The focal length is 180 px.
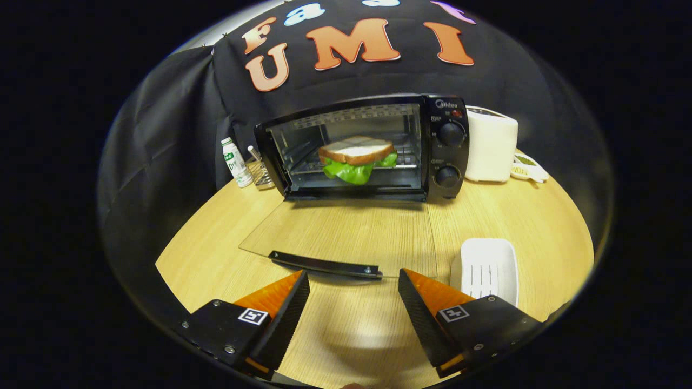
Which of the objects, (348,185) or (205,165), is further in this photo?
(205,165)

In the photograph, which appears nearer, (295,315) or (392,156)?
(295,315)

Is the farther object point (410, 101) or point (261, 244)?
point (261, 244)

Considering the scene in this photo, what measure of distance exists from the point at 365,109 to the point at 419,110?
0.066m

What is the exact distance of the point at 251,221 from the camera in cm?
32.6

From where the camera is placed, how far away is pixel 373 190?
0.271 metres

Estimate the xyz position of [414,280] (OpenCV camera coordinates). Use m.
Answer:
(0.048, 0.068, 0.115)

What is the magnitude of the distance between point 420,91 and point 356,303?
70.2cm

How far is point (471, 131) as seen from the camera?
0.232m

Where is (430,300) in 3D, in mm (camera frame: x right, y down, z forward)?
(49, 70, 85)

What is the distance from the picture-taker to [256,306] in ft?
0.258

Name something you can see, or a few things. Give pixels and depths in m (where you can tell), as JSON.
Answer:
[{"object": "wooden table", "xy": [541, 216]}, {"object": "black toaster oven", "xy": [449, 146], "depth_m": 0.187}, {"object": "white-bread lettuce sandwich", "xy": [357, 156], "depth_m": 0.225}, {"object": "door handle", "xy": [324, 265]}, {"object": "glass door", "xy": [346, 232]}, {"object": "white dish", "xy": [486, 268], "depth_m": 0.109}]

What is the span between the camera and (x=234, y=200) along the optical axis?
1.372 ft

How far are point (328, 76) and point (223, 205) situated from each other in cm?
64.1

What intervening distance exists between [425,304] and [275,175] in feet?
0.948

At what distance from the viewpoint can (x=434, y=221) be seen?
0.772ft

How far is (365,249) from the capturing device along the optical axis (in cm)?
22.4

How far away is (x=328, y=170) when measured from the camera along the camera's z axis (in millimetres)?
254
